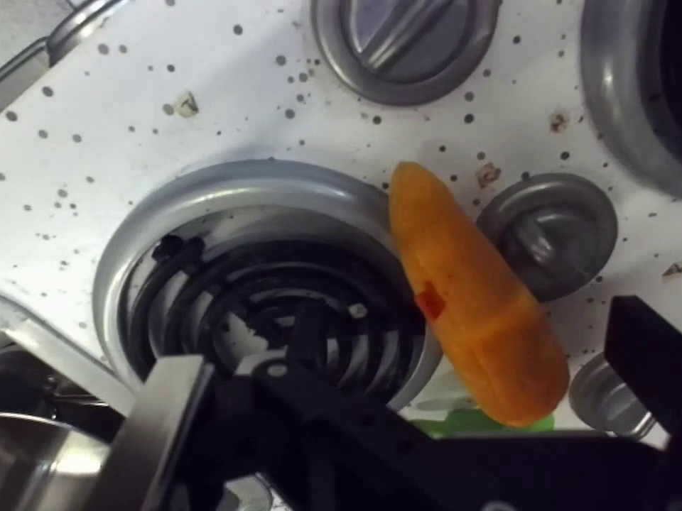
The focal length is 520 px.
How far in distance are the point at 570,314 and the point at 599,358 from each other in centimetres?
2.8

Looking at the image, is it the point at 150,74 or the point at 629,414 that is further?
the point at 629,414

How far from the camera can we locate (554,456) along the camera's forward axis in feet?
0.29

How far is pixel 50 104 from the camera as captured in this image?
174 millimetres

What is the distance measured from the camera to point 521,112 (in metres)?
0.17

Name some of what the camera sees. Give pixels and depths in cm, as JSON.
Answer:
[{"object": "orange carrot toy", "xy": [474, 301], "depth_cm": 15.4}]

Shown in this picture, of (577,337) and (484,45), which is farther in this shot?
(577,337)

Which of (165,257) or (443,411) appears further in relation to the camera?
(443,411)

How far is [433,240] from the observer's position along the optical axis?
0.526ft

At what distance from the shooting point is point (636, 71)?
15.0cm

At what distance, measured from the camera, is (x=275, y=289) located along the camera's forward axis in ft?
0.64

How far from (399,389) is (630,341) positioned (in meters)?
0.10

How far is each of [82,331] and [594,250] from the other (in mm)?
203

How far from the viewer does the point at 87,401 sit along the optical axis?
0.25 metres

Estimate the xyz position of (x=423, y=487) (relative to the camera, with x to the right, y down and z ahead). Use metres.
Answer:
(0.012, 0.032, 0.072)

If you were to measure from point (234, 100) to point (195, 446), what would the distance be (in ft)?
0.37

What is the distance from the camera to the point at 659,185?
0.560ft

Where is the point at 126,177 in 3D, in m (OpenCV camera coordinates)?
(-0.073, -0.027, 0.186)
